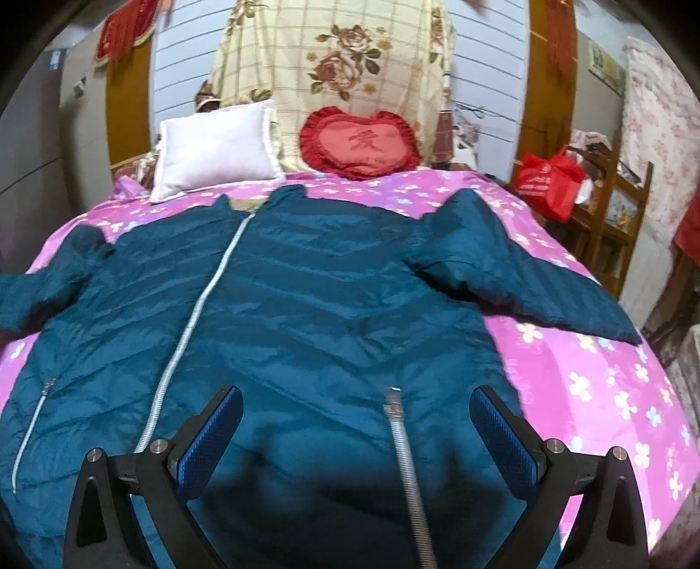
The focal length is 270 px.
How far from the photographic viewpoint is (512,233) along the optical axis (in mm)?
499

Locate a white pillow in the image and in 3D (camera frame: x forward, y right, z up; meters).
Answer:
[215,145], at (0.638, -0.424, 0.512)

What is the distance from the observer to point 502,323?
28.0 cm

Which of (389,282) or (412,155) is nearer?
(389,282)

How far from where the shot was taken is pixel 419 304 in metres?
0.258

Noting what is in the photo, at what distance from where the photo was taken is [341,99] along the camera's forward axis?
0.808 m

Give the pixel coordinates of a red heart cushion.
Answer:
(361, 142)

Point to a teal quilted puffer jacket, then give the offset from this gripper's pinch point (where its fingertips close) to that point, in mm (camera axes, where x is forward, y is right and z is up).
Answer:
[306, 307], offset (116, -43, 40)

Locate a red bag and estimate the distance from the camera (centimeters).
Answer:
(549,180), 81.0 centimeters

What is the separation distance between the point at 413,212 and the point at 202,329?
1.565ft

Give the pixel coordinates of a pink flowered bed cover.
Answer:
(591, 372)

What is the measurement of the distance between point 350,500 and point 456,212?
12.52 inches

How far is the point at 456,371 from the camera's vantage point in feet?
0.641

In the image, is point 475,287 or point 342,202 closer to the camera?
point 475,287

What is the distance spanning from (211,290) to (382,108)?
1.016m

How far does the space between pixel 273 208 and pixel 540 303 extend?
0.424 meters

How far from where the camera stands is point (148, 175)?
690 millimetres

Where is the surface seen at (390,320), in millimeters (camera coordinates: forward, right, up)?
(241, 34, -8)

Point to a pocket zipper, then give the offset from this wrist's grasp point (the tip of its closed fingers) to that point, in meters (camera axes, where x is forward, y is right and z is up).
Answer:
(405,455), offset (0.020, 0.032, -0.054)

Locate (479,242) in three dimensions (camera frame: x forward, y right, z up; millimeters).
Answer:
(272, 143, 77)

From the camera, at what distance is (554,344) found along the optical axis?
258 millimetres

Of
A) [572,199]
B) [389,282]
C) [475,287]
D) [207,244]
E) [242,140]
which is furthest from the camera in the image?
[572,199]

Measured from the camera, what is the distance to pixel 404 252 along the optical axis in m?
0.320
